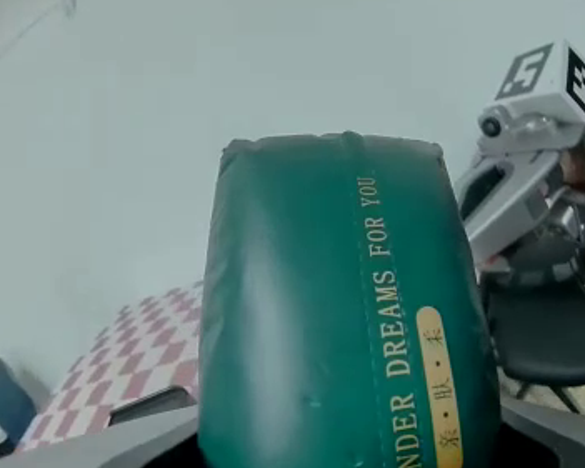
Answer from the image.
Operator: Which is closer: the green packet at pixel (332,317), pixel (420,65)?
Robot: green packet at pixel (332,317)
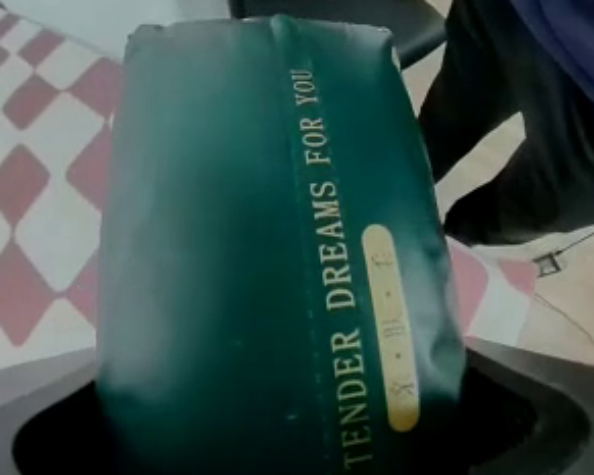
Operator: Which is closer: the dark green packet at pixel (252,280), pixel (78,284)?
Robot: dark green packet at pixel (252,280)
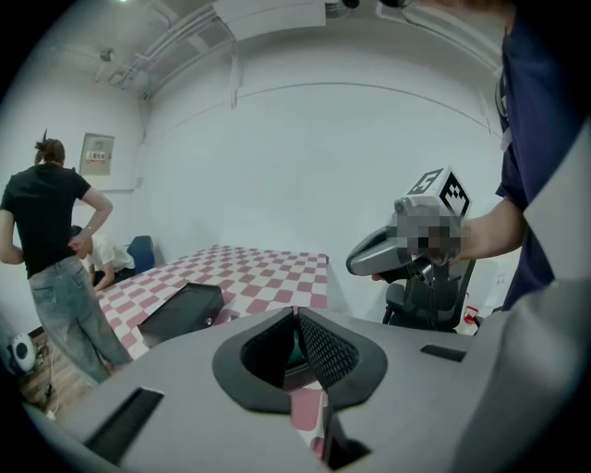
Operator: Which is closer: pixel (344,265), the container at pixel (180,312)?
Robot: container at pixel (180,312)
